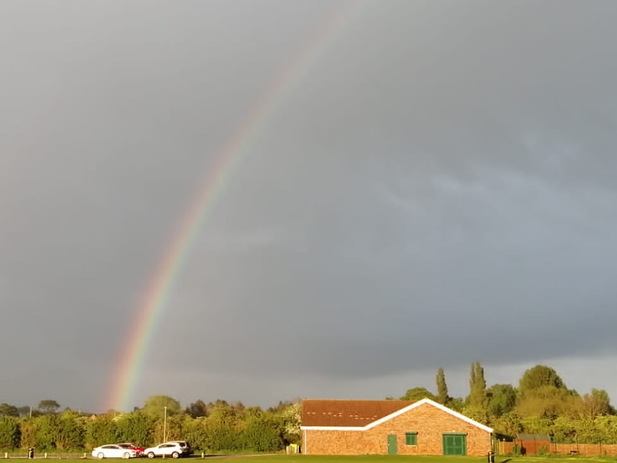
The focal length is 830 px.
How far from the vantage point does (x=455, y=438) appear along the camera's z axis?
7927 cm

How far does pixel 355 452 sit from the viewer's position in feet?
263

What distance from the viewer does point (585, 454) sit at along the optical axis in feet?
226

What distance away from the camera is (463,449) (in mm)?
78902

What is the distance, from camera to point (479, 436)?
7961 cm
